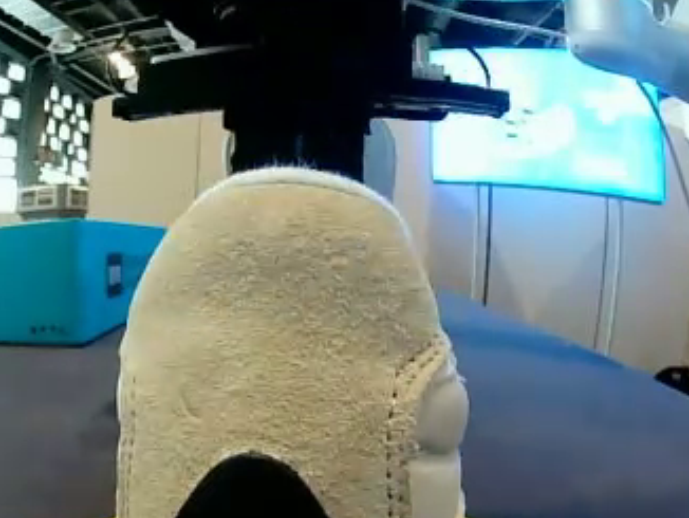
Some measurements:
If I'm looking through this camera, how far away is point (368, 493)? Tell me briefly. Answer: I'd say 64 mm.
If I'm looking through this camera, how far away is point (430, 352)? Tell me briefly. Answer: I'd say 76 mm.
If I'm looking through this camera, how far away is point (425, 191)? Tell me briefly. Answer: I'd say 2300 mm.
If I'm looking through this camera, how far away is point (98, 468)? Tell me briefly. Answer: I'd say 181 mm.
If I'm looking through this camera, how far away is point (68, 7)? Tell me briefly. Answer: I'd say 4790 mm.
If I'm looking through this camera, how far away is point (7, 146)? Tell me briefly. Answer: I'd say 5532 mm.
